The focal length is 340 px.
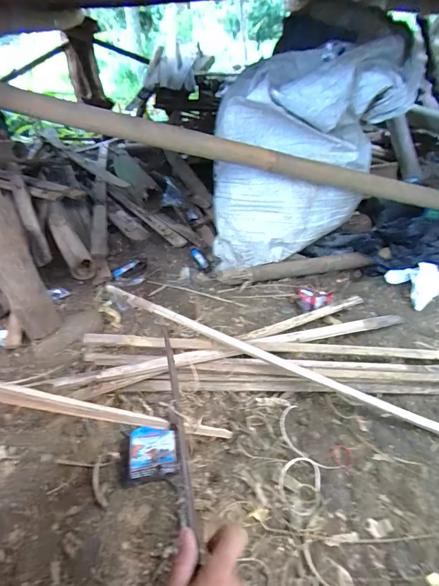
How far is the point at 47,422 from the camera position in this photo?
1.886 ft

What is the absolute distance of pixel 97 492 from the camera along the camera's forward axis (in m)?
0.492

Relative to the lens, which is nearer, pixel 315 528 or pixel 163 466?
pixel 315 528

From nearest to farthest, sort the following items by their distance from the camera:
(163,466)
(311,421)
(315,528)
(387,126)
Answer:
(315,528) → (163,466) → (311,421) → (387,126)

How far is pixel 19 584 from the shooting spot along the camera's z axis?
0.421 meters

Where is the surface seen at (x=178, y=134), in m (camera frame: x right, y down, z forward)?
(-0.075, -0.293, 0.632)

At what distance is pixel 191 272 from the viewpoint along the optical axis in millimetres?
882

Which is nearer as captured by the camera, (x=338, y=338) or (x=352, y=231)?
(x=338, y=338)

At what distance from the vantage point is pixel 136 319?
77.6cm

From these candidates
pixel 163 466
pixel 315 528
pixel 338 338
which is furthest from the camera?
pixel 338 338

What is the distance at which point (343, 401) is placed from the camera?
58.4 cm

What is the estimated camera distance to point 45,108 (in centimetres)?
56.1

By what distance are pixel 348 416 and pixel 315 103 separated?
1.913 ft

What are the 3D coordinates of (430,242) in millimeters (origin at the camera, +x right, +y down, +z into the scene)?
(514, -122, 831)

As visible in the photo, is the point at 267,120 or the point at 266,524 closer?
the point at 266,524

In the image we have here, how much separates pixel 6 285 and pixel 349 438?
26.06 inches

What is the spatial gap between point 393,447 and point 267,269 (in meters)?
0.459

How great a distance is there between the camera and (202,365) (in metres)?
0.617

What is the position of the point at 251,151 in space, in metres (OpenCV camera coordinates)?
(0.062, -0.278, 0.670)

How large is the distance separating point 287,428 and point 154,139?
0.548 m

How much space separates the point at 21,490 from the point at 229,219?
65.3cm

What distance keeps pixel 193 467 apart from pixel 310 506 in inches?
6.77

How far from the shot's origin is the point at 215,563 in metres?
0.293
